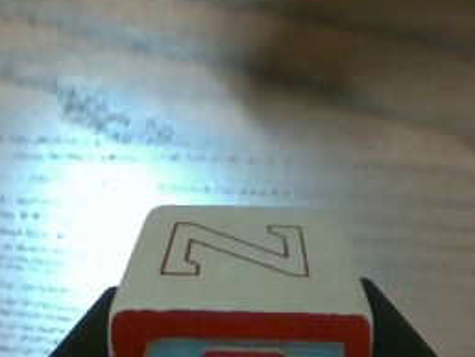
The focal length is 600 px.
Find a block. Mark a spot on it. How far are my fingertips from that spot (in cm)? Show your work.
Where the fingertips would meet: pixel (227, 330), depth ≈ 9.5 cm
Block: pixel (241, 332), depth ≈ 7.0 cm
Ahead = object depth - fingertip depth = 7.0 - 9.5 = -2.5 cm
Right of the fingertips ≈ 0.2 cm
Down from the fingertips ≈ -0.9 cm
Total distance = sqrt(ahead^2 + right^2 + down^2) = sqrt((-2.5)^2 + 0.2^2 + (-0.9)^2) = 2.7 cm
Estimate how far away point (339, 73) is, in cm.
13.3
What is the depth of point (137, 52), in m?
0.135
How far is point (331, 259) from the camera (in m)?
0.081
